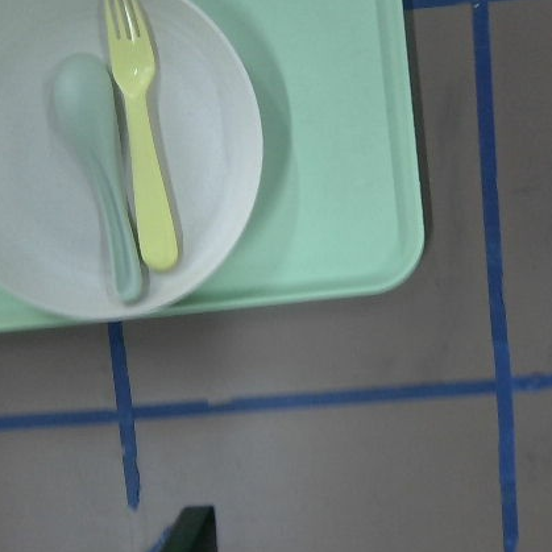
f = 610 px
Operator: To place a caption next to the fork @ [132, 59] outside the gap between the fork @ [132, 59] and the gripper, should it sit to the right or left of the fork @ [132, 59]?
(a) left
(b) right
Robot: a
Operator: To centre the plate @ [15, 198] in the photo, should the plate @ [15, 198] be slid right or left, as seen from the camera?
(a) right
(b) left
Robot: a
